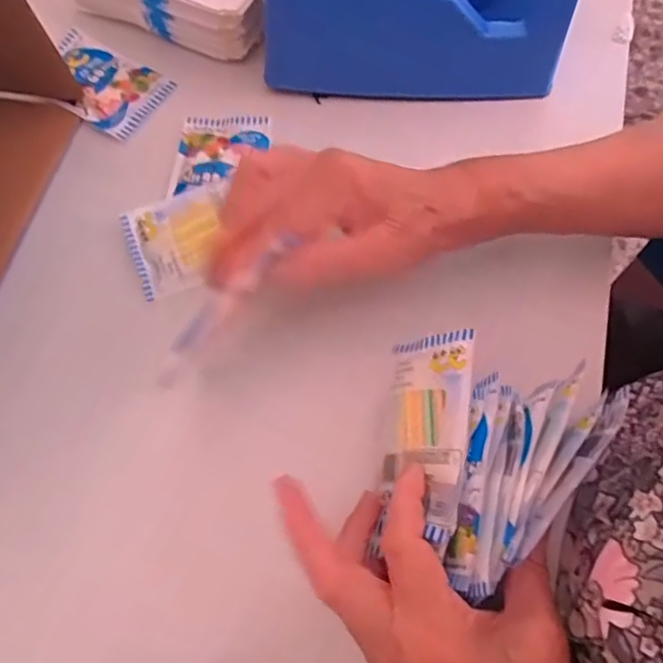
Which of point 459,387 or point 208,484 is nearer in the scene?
point 459,387

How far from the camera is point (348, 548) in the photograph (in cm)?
28.2

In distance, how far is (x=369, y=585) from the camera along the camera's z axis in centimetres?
25.6

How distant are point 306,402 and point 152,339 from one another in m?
0.12

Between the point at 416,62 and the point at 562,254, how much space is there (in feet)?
0.53

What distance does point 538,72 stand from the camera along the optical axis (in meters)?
0.40

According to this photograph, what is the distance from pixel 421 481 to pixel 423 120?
0.935ft

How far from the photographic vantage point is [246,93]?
436 mm

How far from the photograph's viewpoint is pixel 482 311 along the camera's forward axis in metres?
0.40

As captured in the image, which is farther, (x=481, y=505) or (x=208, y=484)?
(x=208, y=484)

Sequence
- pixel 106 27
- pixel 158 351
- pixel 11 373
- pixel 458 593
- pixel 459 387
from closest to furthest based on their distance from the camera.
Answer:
pixel 458 593
pixel 459 387
pixel 11 373
pixel 158 351
pixel 106 27

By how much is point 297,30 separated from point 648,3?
4.360ft

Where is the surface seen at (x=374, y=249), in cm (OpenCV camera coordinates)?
(2.1, -4.1, 29.3)

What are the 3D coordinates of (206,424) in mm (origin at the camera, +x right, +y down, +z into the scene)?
(-86, 64, 403)

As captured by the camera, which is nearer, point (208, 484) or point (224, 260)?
point (224, 260)

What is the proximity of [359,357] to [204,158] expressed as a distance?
0.577ft

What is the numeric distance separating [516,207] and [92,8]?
1.206ft

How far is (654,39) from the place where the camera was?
1.29 meters

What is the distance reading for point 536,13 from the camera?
371mm

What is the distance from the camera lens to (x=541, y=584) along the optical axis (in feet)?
0.88

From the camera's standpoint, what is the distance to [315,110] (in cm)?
43.5

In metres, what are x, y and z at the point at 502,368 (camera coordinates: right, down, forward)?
(0.116, 0.025, 0.397)

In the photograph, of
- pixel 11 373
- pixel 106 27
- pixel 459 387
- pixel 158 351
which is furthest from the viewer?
pixel 106 27
